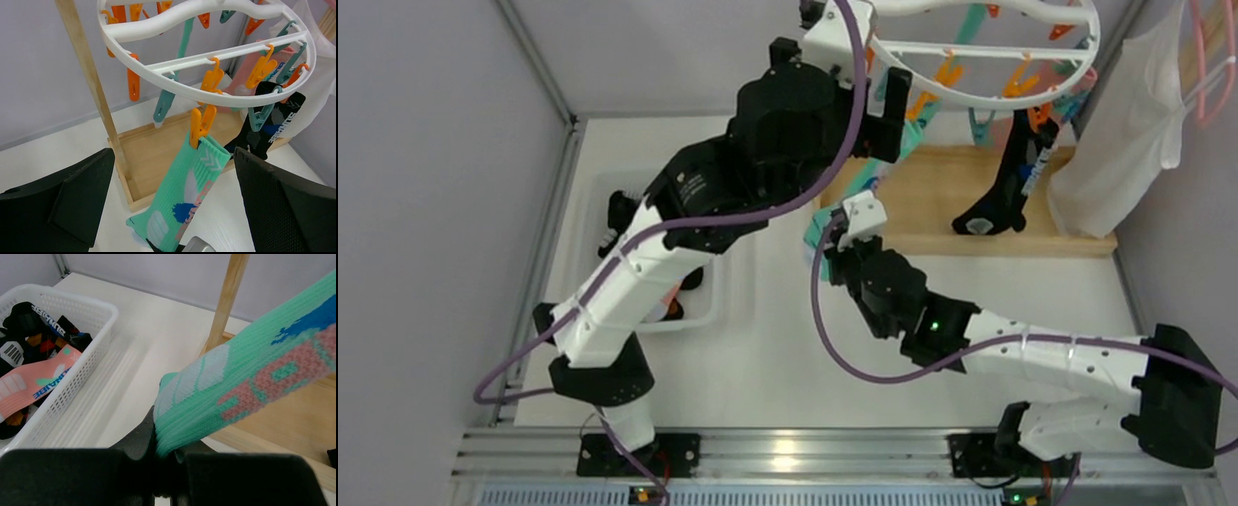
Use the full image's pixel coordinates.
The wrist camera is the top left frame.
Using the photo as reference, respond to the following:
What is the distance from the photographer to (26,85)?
1.856ft

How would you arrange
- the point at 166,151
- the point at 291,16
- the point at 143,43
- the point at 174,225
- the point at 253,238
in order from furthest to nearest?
the point at 166,151, the point at 143,43, the point at 291,16, the point at 174,225, the point at 253,238

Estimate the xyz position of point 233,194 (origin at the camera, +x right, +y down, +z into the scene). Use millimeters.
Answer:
(192, 207, 619)

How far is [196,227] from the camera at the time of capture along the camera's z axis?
22.29 inches

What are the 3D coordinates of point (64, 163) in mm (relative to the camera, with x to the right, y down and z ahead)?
(-341, 119, 654)

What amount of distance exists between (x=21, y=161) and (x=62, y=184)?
0.718 metres

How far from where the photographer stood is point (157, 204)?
1.001ft

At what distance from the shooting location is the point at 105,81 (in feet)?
2.241

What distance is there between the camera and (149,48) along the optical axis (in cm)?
66.0

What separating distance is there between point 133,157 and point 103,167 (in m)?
0.551

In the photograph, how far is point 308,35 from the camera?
0.314m

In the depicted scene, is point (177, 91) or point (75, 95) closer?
point (177, 91)

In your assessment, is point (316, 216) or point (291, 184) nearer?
point (316, 216)

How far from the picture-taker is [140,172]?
643mm

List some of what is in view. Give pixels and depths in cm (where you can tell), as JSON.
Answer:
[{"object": "black sock", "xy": [268, 126]}, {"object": "mint green sock", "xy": [183, 199], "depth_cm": 26.2}, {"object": "pink sock", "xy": [241, 79]}, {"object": "orange clip", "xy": [202, 123]}]

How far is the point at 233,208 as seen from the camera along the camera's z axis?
0.597 meters

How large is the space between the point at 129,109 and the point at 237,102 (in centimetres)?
60.7

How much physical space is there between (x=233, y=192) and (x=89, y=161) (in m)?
0.589
